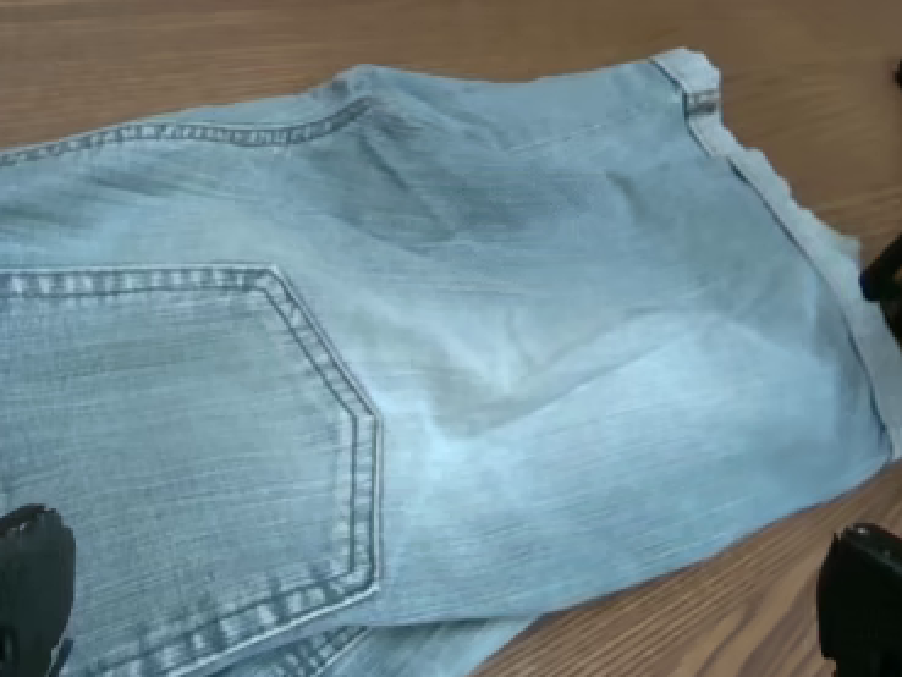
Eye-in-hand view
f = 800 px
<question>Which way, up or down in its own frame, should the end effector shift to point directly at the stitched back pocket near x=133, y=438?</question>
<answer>Down.</answer>
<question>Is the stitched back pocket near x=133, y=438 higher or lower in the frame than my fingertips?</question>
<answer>Higher.</answer>
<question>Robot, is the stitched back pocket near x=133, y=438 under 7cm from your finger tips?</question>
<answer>No.</answer>
